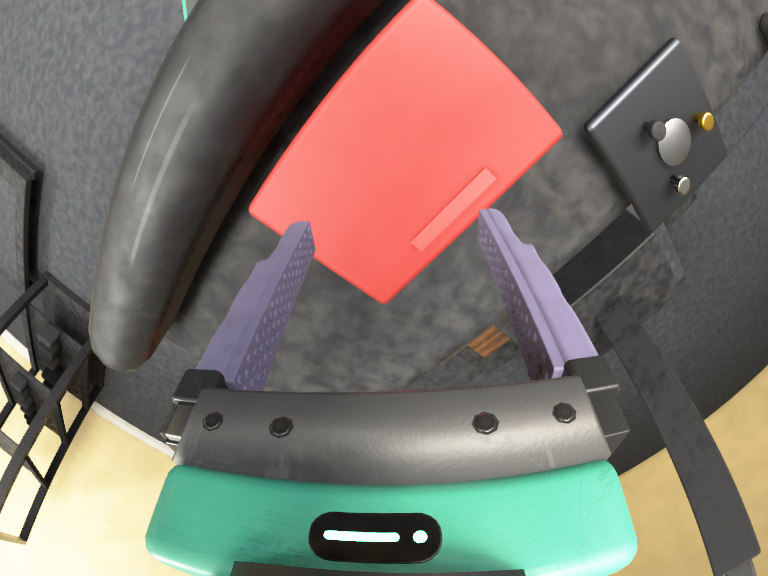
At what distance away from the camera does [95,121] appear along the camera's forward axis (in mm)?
1022

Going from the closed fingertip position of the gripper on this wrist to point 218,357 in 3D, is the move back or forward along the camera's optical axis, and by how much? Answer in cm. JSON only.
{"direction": "back", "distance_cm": 7.7}

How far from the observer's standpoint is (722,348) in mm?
1807

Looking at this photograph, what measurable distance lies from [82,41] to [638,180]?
6.297 ft

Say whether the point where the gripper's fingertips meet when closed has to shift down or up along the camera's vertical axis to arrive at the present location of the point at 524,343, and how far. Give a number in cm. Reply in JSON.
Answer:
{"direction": "down", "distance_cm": 4.5}

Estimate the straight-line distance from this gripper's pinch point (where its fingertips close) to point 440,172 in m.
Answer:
0.152

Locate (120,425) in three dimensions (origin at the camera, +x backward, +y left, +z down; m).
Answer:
(-2.354, 2.412, 1.258)

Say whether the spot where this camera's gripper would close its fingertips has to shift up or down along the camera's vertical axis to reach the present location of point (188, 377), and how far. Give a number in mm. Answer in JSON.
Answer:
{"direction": "down", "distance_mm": 52}

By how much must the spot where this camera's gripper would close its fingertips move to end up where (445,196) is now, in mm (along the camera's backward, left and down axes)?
(-139, -51, -55)

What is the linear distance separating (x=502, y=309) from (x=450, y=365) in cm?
131.2

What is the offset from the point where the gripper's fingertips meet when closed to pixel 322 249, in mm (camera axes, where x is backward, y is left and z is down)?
(-172, 66, -10)

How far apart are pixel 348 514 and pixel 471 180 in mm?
294

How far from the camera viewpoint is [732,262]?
1359mm

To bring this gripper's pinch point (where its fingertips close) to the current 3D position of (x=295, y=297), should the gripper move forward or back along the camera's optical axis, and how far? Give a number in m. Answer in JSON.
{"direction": "back", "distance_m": 0.027}

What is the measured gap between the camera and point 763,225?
3.911ft

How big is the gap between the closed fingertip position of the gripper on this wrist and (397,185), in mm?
148

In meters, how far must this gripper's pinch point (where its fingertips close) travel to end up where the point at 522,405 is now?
0.121

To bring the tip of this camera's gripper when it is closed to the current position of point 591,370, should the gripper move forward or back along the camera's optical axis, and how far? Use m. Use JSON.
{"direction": "back", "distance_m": 0.095}

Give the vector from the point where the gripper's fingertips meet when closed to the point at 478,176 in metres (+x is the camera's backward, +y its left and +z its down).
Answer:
(-0.123, -0.079, -0.070)

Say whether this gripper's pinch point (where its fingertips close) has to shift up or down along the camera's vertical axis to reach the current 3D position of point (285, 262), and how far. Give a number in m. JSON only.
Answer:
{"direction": "down", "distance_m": 0.019}
